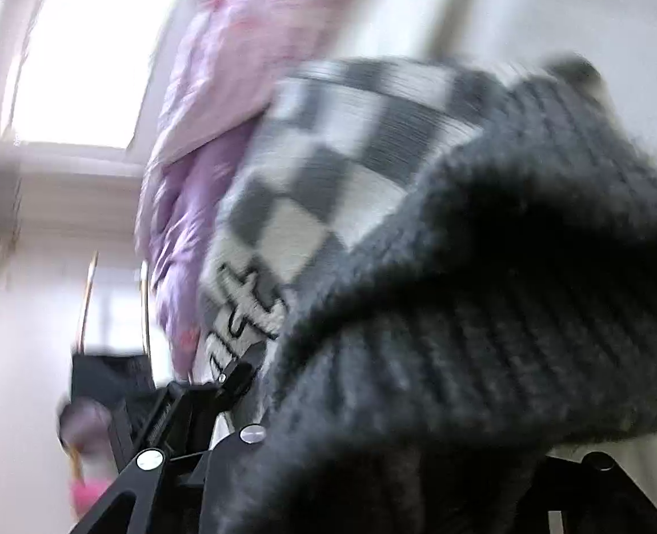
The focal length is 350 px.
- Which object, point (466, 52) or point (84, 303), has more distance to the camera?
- point (84, 303)
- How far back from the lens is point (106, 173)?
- roughly 2.615 m
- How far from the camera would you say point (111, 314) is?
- roughly 2.445 m
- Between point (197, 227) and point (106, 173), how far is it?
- roughly 2.600 m
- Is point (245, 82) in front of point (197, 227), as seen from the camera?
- yes
